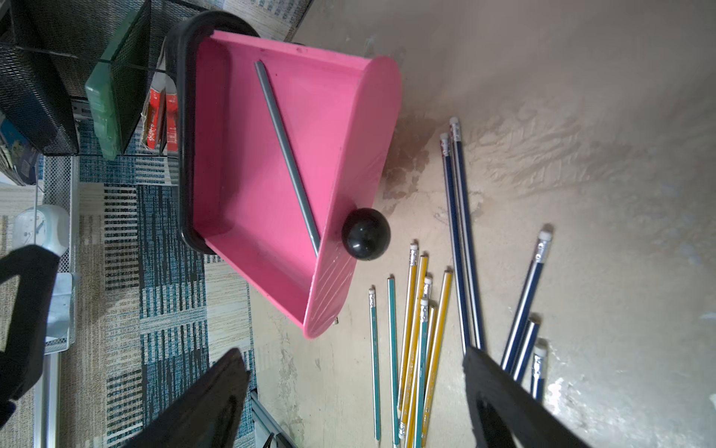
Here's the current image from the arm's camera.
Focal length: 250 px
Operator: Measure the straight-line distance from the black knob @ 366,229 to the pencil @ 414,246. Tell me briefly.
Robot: Roughly 0.116 metres.
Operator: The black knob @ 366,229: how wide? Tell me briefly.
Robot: About 0.030 metres across.
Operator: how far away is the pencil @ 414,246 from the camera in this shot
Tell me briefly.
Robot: I'd say 0.251 metres.
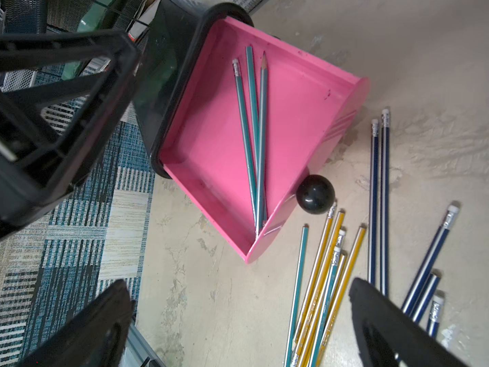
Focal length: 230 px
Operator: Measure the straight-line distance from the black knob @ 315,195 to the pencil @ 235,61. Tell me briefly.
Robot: Roughly 0.163 metres.
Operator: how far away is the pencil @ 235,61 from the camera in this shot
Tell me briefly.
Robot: I'd say 0.257 metres.
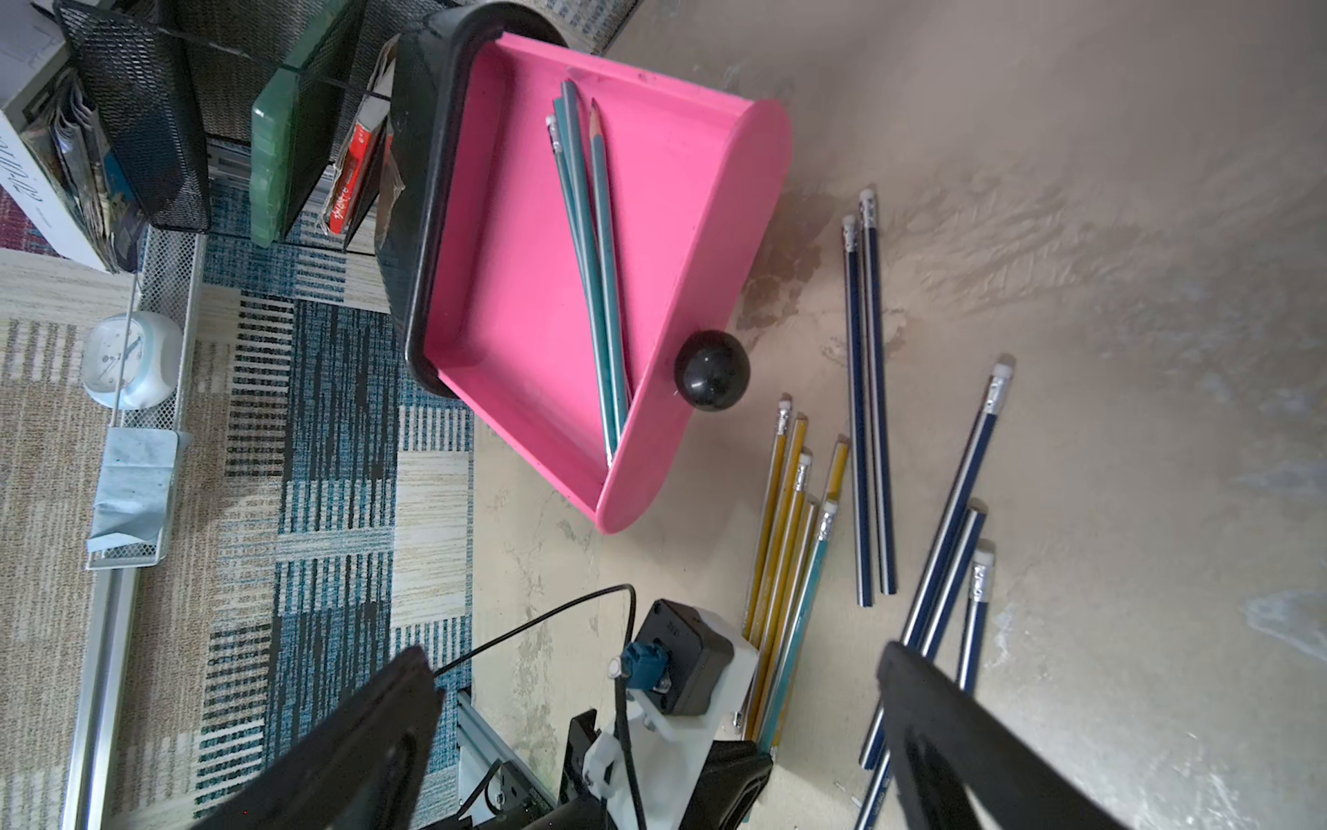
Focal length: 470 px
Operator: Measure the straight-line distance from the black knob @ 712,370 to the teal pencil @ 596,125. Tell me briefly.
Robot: Roughly 0.134 metres.
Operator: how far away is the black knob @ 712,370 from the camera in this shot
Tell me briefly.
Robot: I'd say 0.182 metres.
